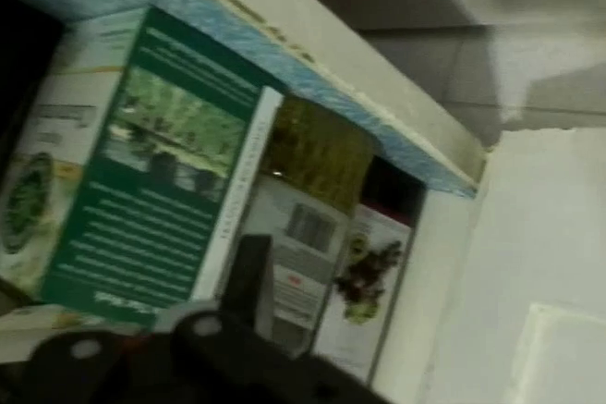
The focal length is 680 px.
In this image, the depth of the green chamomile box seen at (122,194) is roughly 24.6 cm.
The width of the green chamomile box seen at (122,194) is 10.0 cm.
